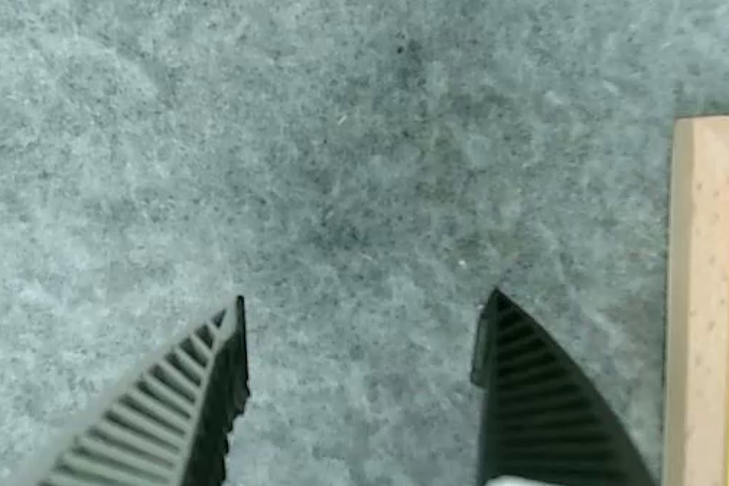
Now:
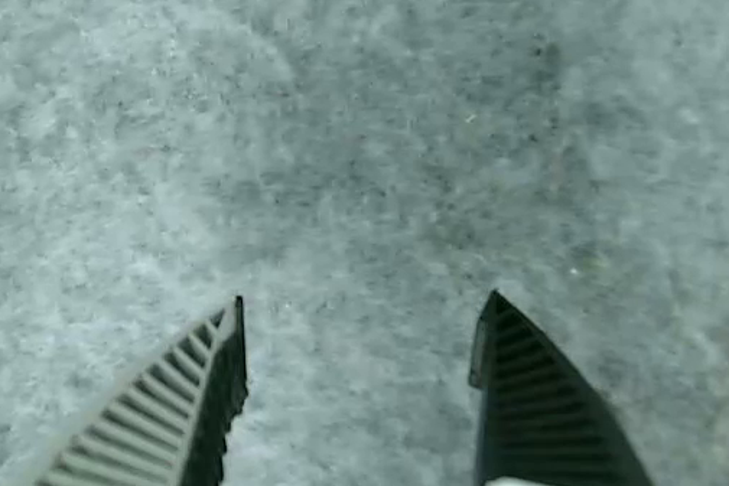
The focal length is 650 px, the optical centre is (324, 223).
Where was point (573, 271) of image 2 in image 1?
[462, 263]
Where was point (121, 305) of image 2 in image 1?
[14, 334]
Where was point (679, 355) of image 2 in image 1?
[582, 339]
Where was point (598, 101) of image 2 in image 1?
[465, 92]
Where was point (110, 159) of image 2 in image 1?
out of view
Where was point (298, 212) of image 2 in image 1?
[178, 227]
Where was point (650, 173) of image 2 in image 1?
[526, 158]
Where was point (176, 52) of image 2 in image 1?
[47, 81]
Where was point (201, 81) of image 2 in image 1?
[73, 106]
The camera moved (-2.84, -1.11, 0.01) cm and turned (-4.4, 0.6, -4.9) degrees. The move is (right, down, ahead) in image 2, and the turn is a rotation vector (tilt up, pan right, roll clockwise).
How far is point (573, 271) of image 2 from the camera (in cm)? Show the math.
Match in image 1: (462, 263)
Lens distortion: small
Corrected for the turn = (462, 263) rotated by (4.4, -0.6, 4.9) degrees = (453, 224)
Disparity in x = 453 - 573 = -120 px
Pixels from centre = 453 - 324 = 129 px
Depth = (focal length * move right - pixels from centre * move ahead) / disparity = (650 * (-2.84) - 129 * 0.01) / (-120) = (-1846 - 1.29) / (-120) = -1847.29 / (-120) = 15.4 cm
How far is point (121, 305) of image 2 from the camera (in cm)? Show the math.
Match in image 1: (14, 334)
Lens distortion: small
Corrected for the turn = (14, 334) rotated by (4.4, -0.6, 4.9) degrees = (2, 257)
Disparity in x = 2 - 121 = -119 px
Pixels from centre = 2 - 324 = -322 px
Depth = (focal length * move right - pixels from centre * move ahead) / disparity = (650 * (-2.84) - (-322) * 0.01) / (-119) = (-1846 - (-3.22)) / (-119) = -1842.78 / (-119) = 15.5 cm
